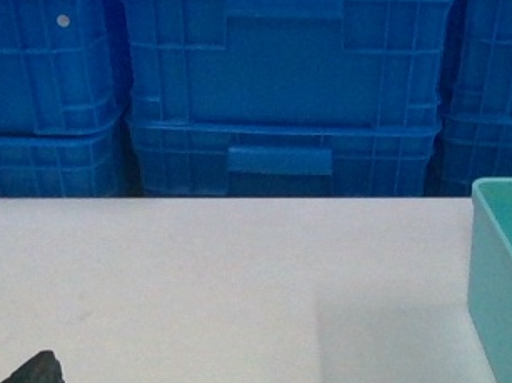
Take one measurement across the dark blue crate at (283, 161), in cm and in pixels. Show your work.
Real size ~ 29.3 cm
Opposite edges: (138, 158), (428, 165)
Size in pixels = sqrt((428 - 138)**2 + (165 - 158)**2) = 290 px
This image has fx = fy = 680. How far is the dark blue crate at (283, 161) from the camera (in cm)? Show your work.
Depth = focal length * real size / size in pixels = 680 * 29.3 / 290 = 68.7 cm
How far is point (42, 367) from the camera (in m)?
0.094
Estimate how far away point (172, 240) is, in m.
0.579
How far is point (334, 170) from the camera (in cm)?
67.8
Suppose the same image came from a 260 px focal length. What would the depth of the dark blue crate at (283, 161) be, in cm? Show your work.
Depth = focal length * real size / size in pixels = 260 * 29.3 / 290 = 26.3 cm
